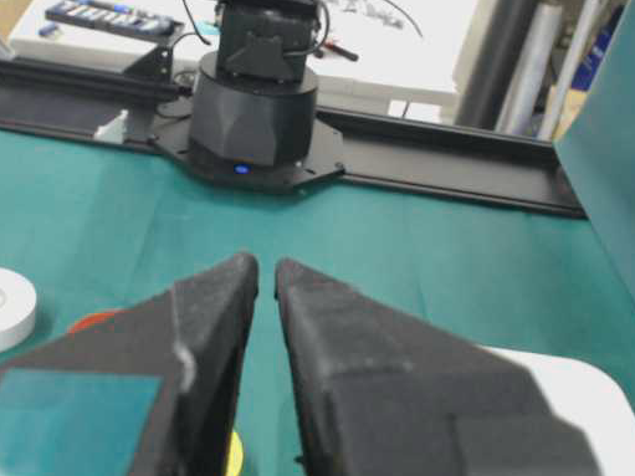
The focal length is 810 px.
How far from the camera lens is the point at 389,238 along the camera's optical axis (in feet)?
2.484

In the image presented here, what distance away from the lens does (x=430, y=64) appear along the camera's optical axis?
132.4cm

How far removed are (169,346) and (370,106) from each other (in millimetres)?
1159

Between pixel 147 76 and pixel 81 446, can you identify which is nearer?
pixel 81 446

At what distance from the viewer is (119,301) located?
0.600m

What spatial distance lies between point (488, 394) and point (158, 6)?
131.1cm

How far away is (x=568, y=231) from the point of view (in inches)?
33.03

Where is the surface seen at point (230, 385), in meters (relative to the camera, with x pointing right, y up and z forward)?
(-0.014, -0.024, 0.131)

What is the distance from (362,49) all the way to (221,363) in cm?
125.0

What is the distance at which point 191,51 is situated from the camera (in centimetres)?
109.5

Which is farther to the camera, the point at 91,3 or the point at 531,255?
the point at 91,3

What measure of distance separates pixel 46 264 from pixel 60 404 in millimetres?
573

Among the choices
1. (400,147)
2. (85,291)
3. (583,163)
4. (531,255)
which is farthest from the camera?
(400,147)

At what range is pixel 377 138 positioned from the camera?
3.101ft

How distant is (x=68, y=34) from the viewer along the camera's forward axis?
117.3 centimetres

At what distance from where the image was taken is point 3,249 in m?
0.628

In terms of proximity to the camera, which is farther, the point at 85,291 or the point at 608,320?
the point at 608,320

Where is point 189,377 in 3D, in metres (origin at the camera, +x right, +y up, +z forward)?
(-0.014, -0.016, 0.091)

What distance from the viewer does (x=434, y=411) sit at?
0.266 feet

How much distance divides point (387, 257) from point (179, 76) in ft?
1.328

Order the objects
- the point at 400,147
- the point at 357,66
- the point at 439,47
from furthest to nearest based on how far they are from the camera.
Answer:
the point at 439,47 > the point at 357,66 > the point at 400,147

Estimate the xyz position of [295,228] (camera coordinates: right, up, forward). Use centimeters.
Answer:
(-2.1, 0.9, 74.0)
